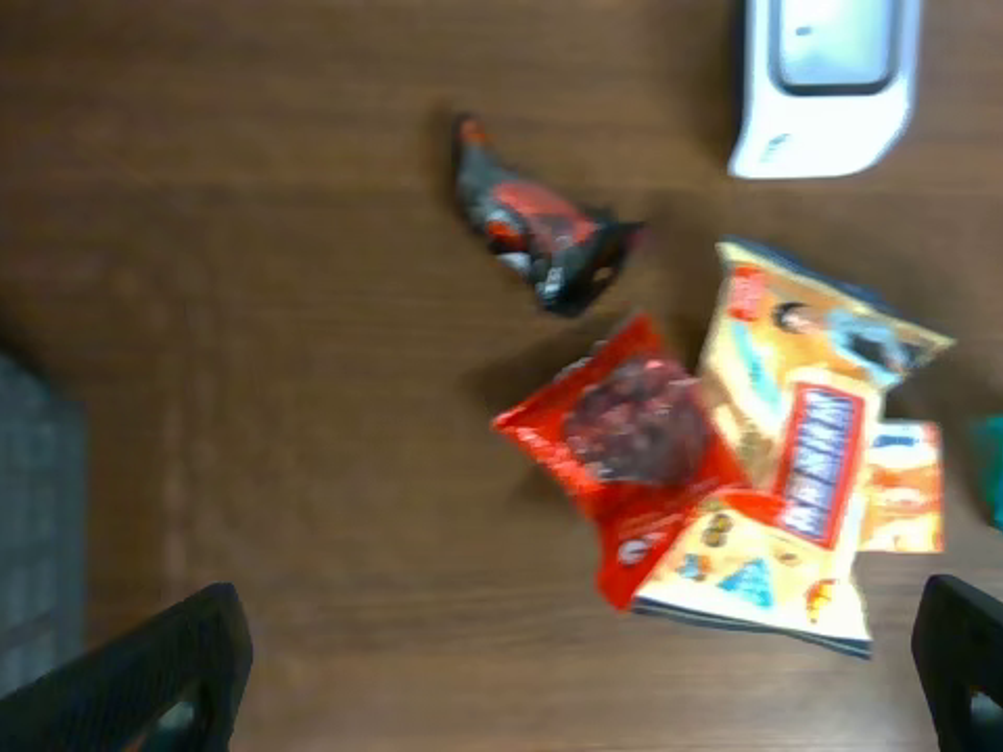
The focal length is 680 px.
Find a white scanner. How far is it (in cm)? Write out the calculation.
Position in the image: (828, 49)
Edges: (742, 89), (914, 89)
Apparent size = 914 - 742 = 172 px
True size ≈ 9.5 cm
Distance = focal length · true size / apparent size = 680 · 9.5 / 172 = 37.6 cm
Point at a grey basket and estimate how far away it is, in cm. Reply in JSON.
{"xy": [3, 473], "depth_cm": 31.4}
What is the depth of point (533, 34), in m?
0.43
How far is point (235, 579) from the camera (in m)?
0.39
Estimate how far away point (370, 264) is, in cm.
41.1
